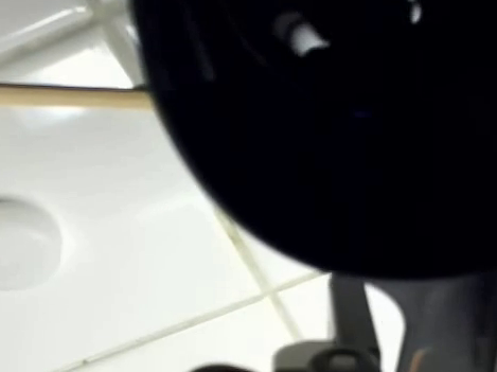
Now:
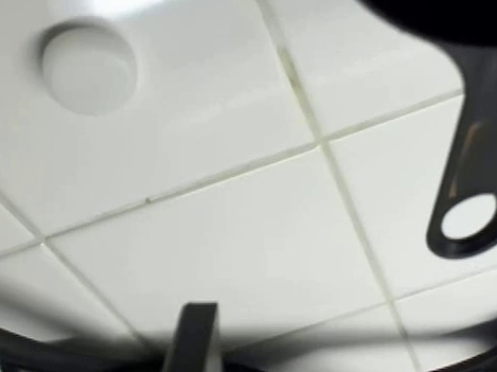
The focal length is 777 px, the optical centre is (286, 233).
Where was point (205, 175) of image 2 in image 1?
[145, 333]
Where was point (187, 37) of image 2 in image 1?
[114, 205]
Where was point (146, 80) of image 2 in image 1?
[73, 247]
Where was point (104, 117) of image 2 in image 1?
[29, 285]
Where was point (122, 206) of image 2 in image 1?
[57, 368]
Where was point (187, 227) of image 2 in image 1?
out of view
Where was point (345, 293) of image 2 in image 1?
out of view
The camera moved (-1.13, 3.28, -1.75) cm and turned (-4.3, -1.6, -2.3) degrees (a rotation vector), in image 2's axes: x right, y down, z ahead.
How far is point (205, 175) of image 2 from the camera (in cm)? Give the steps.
In image 1: (145, 333)
Lens distortion: small
Corrected for the turn = (145, 333) rotated by (4.3, 1.6, 2.3) degrees = (165, 269)
Shift in y = 269 - 175 = 94 px
Pixels from centre = 269 - 233 = 36 px
Depth = (focal length × move down - pixels from centre × move ahead) / shift = (777 × 3.28 - 36 × (-1.75)) / 94 = (2548.56 - (-63)) / 94 = 2611.56 / 94 = 27.8 cm
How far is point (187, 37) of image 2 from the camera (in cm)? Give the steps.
In image 1: (114, 205)
Lens distortion: small
Corrected for the turn = (114, 205) rotated by (4.3, 1.6, 2.3) degrees = (138, 140)
Shift in y = 140 - 37 = 103 px
Pixels from centre = 140 - 233 = -93 px
Depth = (focal length × move down - pixels from centre × move ahead) / shift = (777 × 3.28 - (-93) × (-1.75)) / 103 = (2548.56 - 162.75) / 103 = 2385.81 / 103 = 23.2 cm
